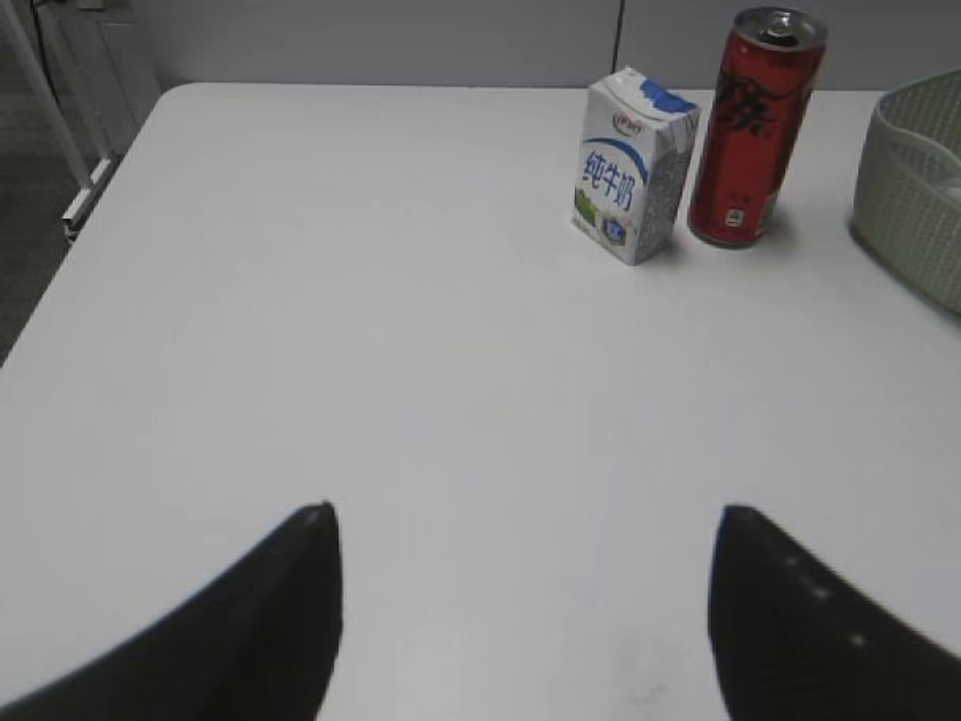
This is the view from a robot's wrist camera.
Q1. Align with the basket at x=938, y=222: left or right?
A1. right

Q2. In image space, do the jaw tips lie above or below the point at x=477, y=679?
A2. above

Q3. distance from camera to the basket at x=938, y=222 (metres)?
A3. around 0.458 m

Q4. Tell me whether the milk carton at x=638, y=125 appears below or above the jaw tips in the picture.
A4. above

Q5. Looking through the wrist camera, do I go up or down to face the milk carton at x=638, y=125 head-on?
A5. up

